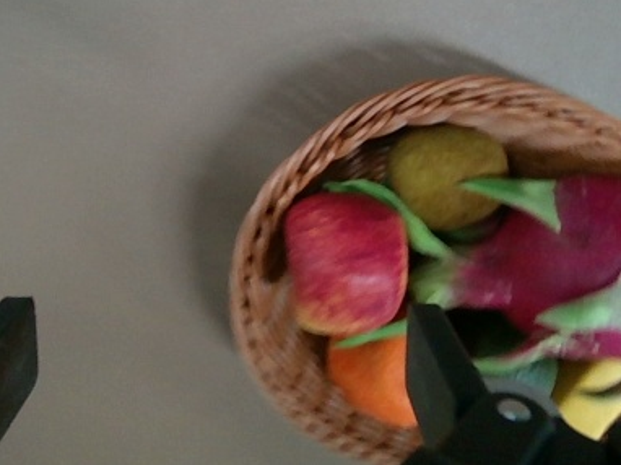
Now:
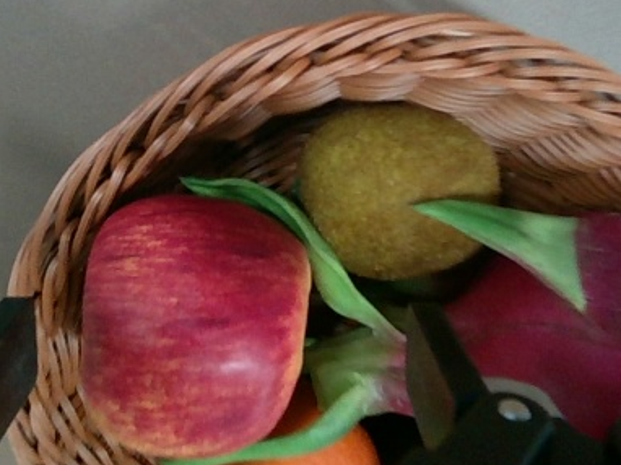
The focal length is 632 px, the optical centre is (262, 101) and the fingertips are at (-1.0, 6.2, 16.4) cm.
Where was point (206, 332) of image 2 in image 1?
[359, 261]
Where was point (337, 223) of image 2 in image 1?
[415, 198]
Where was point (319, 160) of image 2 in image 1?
[401, 163]
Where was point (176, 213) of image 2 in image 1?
[331, 203]
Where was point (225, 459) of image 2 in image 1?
[369, 336]
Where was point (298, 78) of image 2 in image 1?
[387, 122]
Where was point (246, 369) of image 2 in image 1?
[381, 279]
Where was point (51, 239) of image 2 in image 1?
[257, 225]
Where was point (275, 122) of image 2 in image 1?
[369, 142]
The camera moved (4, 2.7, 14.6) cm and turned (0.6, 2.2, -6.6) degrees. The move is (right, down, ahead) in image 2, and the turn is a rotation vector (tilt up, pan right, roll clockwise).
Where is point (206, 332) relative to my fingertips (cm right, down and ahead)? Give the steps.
Same point in image 1: (359, 261)
Lens distortion: small
With the camera's turn undone = (359, 261) rotated by (-0.6, -2.2, 6.6) degrees = (315, 276)
Parallax in x = 315 - 206 = 109 px
Pixels from centre = 315 - 262 = 53 px
Depth = (focal length · move right - pixels from centre · move ahead) / parallax = (632 · 4 - 53 · 14.6) / 109 = (2528 - 773.8) / 109 = 1754.2 / 109 = 16.1 cm
Right of the camera = (x - centre x) · depth / focal length = (206 - 262) · 16.1 / 632 = -1.4 cm
Down from the camera = (y - centre y) · depth / focal length = (332 - 101) · 16.1 / 632 = 5.9 cm
Offset = (right, down, depth) - fingertips = (-1.4, 5.9, 16.1) - (-1.0, 6.2, 16.4) = (-0.4, -0.3, -0.3) cm
Is that point where the fingertips would close? yes
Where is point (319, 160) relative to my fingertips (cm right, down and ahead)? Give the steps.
Same point in image 1: (401, 163)
Lens distortion: small
With the camera's turn undone = (401, 163) rotated by (-0.6, -2.2, 6.6) degrees = (368, 183)
Parallax in x = 368 - 319 = 49 px
Pixels from centre = 368 - 262 = 106 px
Depth = (focal length · move right - pixels from centre · move ahead) / parallax = (632 · 4 - 106 · 14.6) / 49 = (2528 - 1547.6) / 49 = 980.4 / 49 = 20.0 cm
Right of the camera = (x - centre x) · depth / focal length = (319 - 262) · 20.0 / 632 = 1.8 cm
Down from the camera = (y - centre y) · depth / focal length = (160 - 101) · 20.0 / 632 = 1.9 cm
Offset = (right, down, depth) - fingertips = (1.8, 1.9, 20.0) - (-1.0, 6.2, 16.4) = (2.8, -4.3, 3.6) cm
Is that point where the fingertips would close? no
